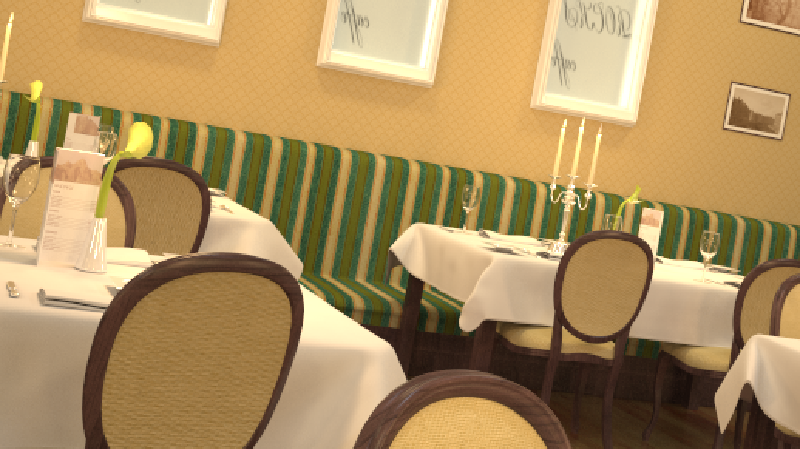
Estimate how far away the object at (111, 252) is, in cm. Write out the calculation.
Edges: (38, 254), (153, 257)
Actual span ≈ 29.3 cm
Apparent span = √((153 − 38)² + (257 − 254)²) = 115 px
Focal length ≈ 1370 px
Distance from the camera = focal length × actual span / apparent span = 1370 × 29.3 / 115 = 349.1 cm
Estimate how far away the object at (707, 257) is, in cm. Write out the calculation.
Edges: (710, 230), (703, 281)
Actual span ≈ 23.4 cm
Apparent span = √((710 − 703)² + (281 − 230)²) = 51 px
Distance from the camera = focal length × actual span / apparent span = 1370 × 23.4 / 51 = 628.6 cm
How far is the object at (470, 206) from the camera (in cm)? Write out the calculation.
Edges: (474, 183), (463, 230)
Actual span ≈ 22.9 cm
Apparent span = √((474 − 463)² + (230 − 183)²) = 48 px
Distance from the camera = focal length × actual span / apparent span = 1370 × 22.9 / 48 = 653.6 cm
